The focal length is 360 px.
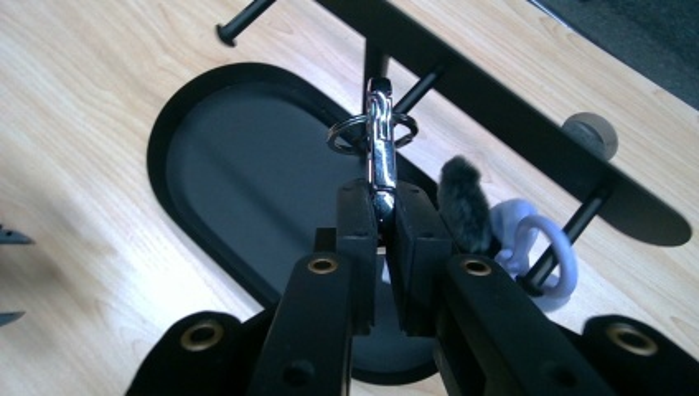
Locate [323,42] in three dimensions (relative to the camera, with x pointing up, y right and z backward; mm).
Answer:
(146, -23, -335)

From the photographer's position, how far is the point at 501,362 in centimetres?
5.0

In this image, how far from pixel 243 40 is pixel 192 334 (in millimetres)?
331

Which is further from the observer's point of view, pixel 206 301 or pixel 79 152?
pixel 79 152

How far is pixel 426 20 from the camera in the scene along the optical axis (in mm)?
342

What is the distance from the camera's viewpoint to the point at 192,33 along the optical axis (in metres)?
0.335

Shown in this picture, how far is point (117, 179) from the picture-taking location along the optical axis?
30.4cm

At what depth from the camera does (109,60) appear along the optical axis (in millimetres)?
329

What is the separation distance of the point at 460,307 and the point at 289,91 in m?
0.284

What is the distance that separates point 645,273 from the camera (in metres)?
0.291

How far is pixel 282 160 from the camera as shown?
30.5cm

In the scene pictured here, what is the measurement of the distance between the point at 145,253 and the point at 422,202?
27.5cm

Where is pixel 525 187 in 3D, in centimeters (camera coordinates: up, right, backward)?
(0.9, 15.2, -30.9)

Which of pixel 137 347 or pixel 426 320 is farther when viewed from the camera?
pixel 137 347

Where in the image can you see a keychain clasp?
(379,149)

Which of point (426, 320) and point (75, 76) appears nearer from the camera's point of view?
point (426, 320)

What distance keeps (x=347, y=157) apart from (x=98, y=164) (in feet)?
0.705

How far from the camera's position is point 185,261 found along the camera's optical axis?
11.38 inches
